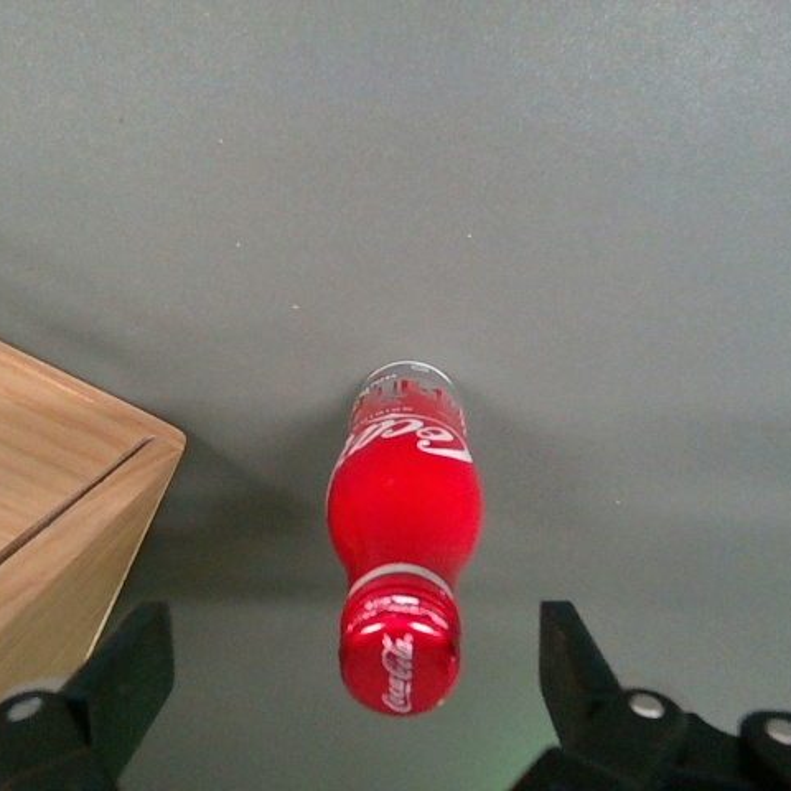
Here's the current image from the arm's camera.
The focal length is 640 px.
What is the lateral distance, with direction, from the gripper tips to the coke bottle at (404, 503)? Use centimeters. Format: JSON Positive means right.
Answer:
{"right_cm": 1.4}
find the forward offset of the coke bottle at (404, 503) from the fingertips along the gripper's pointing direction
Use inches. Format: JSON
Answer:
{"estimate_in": 1.1}
